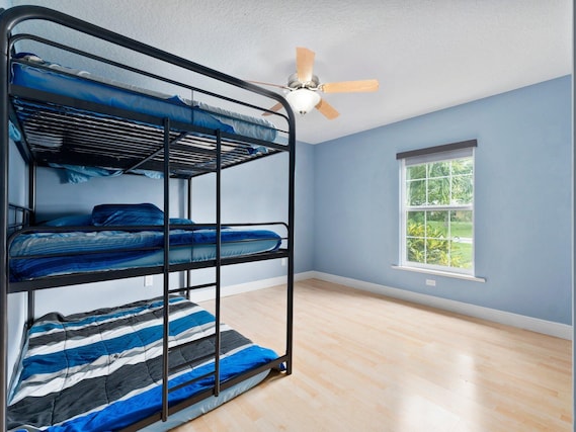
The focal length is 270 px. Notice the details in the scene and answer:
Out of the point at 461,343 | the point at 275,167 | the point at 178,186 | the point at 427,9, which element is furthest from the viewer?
the point at 275,167

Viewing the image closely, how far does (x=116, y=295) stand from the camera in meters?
2.81

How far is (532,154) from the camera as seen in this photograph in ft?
8.27

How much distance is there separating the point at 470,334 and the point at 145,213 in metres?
2.99

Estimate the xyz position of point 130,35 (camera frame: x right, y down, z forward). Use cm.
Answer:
(-105, -120, 182)

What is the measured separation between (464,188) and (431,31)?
185 cm

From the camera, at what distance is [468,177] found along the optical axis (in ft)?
9.79

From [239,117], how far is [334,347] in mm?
1870

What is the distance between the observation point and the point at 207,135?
1.47m

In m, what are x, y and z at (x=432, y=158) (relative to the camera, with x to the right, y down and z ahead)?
(1.71, -0.68, 3.21)

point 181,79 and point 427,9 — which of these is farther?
point 181,79

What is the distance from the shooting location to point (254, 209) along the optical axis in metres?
3.92

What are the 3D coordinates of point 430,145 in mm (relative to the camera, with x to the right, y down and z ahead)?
(1698, -841, 3229)

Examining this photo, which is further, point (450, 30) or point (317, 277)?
point (317, 277)

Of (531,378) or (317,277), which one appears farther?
(317,277)

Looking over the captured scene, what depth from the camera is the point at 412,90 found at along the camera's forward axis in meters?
2.62

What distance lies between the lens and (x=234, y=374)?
5.32ft

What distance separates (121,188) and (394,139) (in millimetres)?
3287

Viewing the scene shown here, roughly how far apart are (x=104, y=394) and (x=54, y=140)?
1542mm

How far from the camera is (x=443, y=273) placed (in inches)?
121

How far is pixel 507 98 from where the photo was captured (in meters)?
2.66

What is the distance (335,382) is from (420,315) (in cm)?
162

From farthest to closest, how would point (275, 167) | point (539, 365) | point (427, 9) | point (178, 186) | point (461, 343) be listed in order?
1. point (275, 167)
2. point (178, 186)
3. point (461, 343)
4. point (539, 365)
5. point (427, 9)
